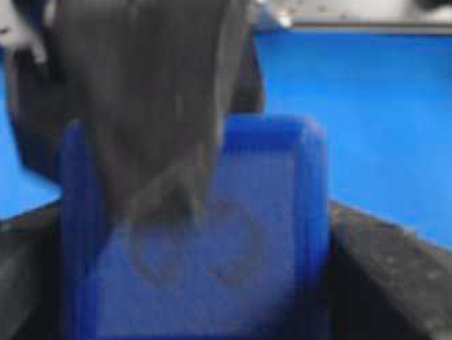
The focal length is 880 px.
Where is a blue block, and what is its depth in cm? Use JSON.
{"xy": [217, 292], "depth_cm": 14.0}
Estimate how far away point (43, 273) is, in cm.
13.0
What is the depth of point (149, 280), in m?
0.140
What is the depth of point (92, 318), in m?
0.140
